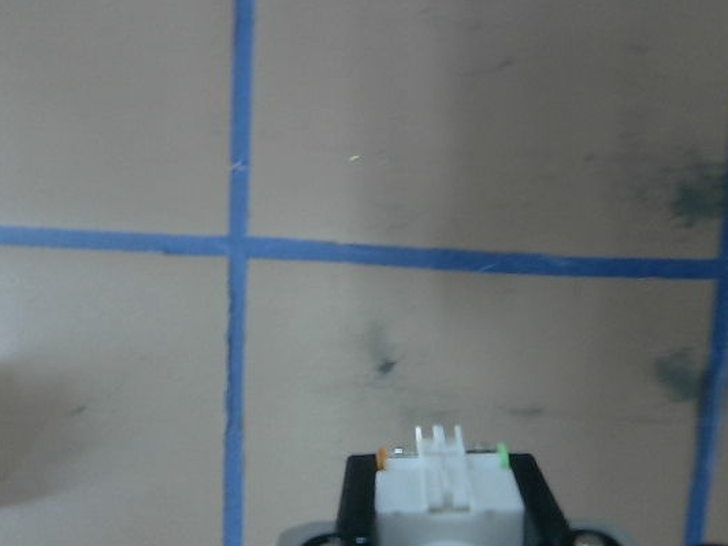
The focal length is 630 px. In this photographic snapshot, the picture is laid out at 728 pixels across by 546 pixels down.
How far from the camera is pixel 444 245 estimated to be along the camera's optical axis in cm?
31.3

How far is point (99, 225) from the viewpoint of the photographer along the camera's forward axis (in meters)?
0.329

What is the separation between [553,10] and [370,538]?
0.846 feet

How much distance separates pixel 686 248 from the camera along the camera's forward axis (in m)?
0.300

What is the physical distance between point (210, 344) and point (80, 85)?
0.475ft

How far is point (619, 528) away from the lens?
1.061 feet

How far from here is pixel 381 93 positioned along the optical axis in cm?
30.5

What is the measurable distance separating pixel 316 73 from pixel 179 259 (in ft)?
0.382

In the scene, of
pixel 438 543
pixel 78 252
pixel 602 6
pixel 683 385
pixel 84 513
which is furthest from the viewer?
pixel 84 513

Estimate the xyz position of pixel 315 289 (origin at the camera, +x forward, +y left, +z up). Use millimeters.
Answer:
(322, 24, -8)

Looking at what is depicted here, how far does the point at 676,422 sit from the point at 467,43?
0.215m

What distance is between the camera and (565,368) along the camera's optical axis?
31.5cm

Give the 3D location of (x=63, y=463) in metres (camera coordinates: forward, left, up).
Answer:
(0.351, 0.162, -0.103)

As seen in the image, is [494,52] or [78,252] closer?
[494,52]

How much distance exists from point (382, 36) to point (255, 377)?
0.182 m

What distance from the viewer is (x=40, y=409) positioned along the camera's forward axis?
348 mm

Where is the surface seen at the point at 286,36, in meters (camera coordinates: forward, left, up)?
(0.306, 0.037, 0.114)

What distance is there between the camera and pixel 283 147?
31.4cm

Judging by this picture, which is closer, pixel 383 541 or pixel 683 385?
pixel 383 541

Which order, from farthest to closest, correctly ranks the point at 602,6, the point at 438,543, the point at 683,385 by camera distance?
the point at 683,385, the point at 602,6, the point at 438,543

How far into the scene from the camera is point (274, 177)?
316 millimetres

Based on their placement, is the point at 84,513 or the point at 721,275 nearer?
the point at 721,275

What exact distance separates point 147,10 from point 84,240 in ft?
0.391
